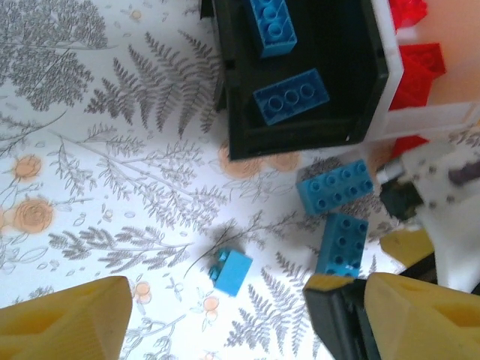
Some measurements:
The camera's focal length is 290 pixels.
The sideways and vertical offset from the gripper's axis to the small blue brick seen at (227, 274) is 1.4 centimetres to the left and 8.9 centimetres down.
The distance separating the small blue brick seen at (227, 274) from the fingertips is 13.3 centimetres.
